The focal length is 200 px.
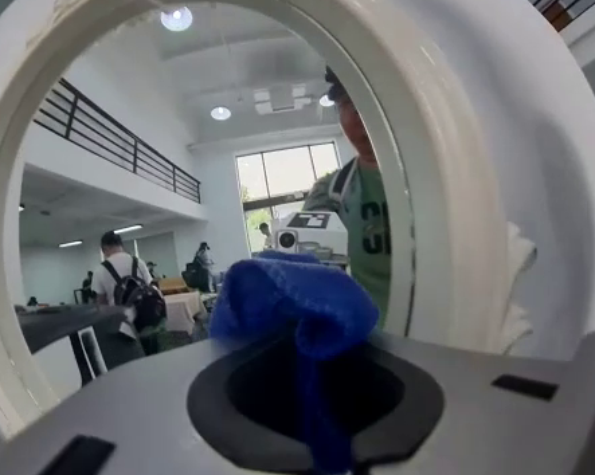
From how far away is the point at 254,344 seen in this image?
81 mm

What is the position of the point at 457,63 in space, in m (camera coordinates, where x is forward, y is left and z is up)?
(0.075, -0.094, 0.102)

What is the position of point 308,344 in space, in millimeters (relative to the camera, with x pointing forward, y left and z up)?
(85, -4, -47)

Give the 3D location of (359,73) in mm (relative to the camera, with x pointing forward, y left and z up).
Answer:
(105, -40, 107)

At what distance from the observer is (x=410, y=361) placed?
2.45 inches

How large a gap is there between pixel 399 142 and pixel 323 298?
9.3cm

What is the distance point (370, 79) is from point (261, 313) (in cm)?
14.7

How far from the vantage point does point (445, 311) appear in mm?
85

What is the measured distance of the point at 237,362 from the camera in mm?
67

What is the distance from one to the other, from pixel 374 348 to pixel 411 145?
0.101 meters

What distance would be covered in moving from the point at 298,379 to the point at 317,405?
2.1cm

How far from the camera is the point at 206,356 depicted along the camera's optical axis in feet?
0.222

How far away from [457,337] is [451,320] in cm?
1.0

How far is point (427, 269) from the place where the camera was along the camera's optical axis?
9.5 centimetres

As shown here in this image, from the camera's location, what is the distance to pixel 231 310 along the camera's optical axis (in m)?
0.092

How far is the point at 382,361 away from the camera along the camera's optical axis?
0.067 metres

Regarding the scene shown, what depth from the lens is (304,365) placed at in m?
0.091
